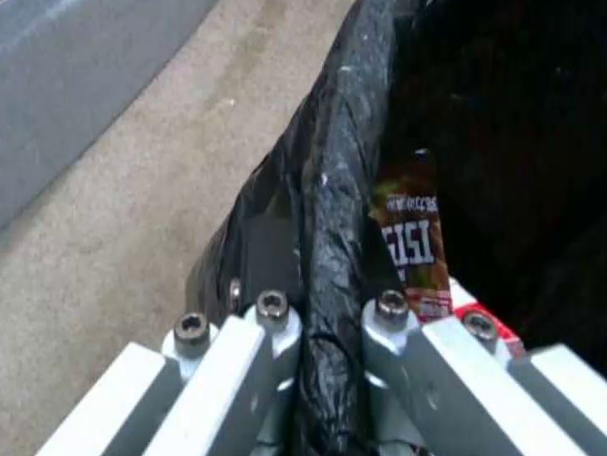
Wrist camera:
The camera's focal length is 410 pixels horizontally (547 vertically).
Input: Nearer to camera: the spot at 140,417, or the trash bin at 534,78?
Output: The spot at 140,417
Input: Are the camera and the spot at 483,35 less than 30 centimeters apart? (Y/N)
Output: Y
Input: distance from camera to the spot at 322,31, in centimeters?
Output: 76.3 centimeters
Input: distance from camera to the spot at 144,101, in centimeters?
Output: 61.1 centimeters
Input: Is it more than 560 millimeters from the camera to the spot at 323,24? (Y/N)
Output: Y
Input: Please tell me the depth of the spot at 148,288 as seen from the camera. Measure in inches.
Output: 18.7 inches
